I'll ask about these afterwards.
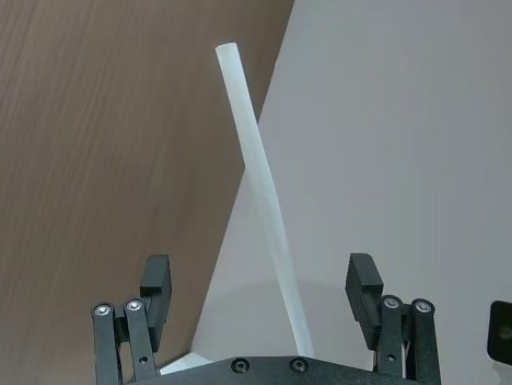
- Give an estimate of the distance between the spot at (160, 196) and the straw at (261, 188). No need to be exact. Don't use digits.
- Forty-eight centimetres
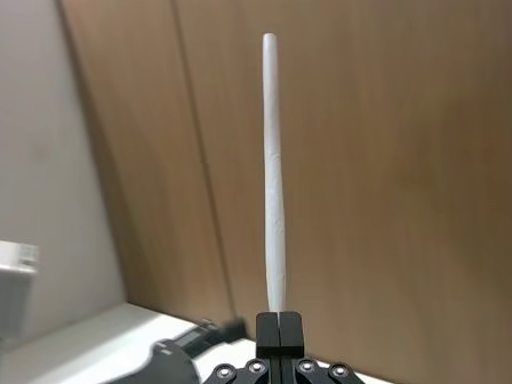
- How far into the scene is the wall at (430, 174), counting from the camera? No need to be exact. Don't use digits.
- Forty-four centimetres
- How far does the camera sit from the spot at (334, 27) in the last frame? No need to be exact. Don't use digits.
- Forty-eight centimetres
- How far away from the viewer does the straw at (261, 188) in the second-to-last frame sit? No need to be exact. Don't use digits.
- Seventeen centimetres
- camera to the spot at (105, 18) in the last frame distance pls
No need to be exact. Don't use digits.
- Seventy-nine centimetres
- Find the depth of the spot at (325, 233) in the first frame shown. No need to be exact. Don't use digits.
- Eighty-four centimetres
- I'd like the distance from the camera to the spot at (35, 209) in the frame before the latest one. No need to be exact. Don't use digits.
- Forty-three centimetres
